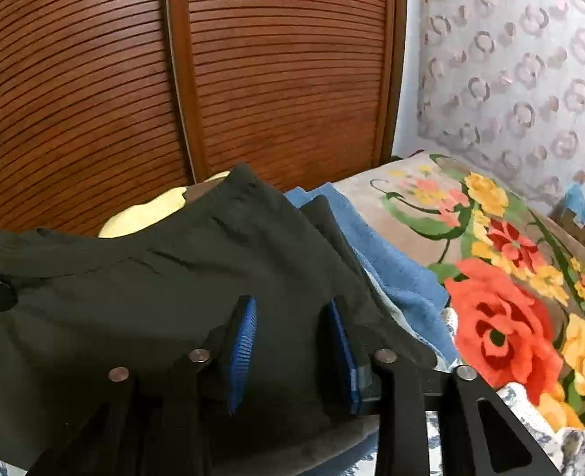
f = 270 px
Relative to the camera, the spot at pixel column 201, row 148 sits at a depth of 68.4 cm.
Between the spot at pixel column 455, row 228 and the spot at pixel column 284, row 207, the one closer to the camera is the spot at pixel column 284, row 207.
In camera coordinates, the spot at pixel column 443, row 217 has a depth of 71.7 cm.
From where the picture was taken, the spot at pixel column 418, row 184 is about 82.7 cm away.
